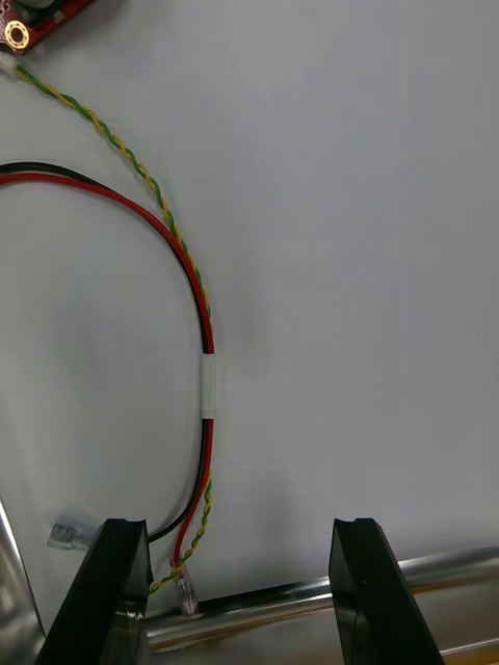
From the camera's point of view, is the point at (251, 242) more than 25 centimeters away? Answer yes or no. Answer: no
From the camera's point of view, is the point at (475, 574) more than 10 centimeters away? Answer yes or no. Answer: yes
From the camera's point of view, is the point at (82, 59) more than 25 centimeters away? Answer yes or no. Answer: no
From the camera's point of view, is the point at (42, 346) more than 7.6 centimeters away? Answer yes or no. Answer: yes
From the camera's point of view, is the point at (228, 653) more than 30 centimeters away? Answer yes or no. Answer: no
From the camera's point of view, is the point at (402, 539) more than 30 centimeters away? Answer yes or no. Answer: no
